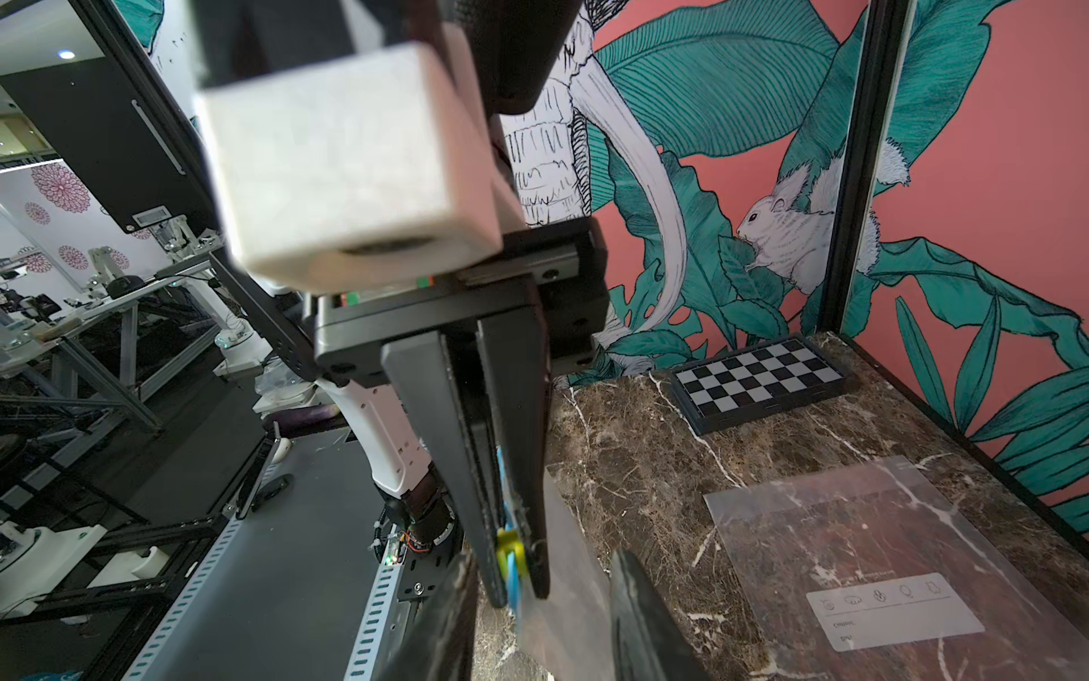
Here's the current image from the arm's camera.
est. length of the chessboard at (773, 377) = 0.248 meters
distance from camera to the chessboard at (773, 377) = 0.631 meters
